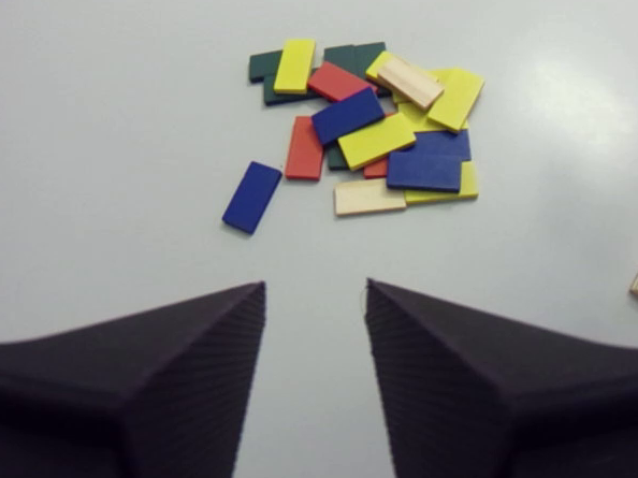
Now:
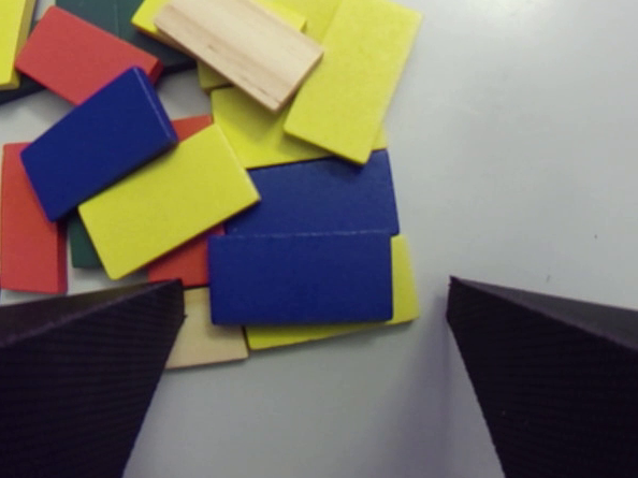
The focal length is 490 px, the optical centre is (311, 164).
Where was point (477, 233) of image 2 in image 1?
[505, 167]
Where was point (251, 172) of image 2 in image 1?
[415, 133]
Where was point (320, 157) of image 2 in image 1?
[443, 129]
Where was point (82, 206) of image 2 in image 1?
[339, 138]
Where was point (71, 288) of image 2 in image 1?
[322, 175]
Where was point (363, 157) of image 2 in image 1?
[457, 131]
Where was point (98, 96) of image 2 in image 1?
[349, 98]
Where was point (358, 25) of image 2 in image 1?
[458, 81]
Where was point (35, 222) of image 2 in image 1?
[311, 147]
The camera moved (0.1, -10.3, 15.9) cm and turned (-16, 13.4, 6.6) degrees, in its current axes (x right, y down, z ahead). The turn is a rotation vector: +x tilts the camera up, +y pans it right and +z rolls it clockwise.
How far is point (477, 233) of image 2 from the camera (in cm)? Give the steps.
Match in image 1: (505, 167)
Lens distortion: too large to triangulate
Estimated depth ≈ 12.0 cm
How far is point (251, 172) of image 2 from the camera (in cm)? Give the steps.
Match in image 1: (415, 133)
Lens distortion: small
Corrected for the turn = (415, 133) rotated by (16, -13.4, -6.6) degrees = (289, -15)
Disparity in y = -15 - 172 = -187 px
Pixels from centre = -15 - 164 = -179 px
Depth = (focal length · move down - pixels from centre · move ahead) / disparity = (490 · (-10.3) - (-179) · 15.9) / (-187) = (-5047 - (-2846.1)) / (-187) = -2200.9 / (-187) = 11.8 cm
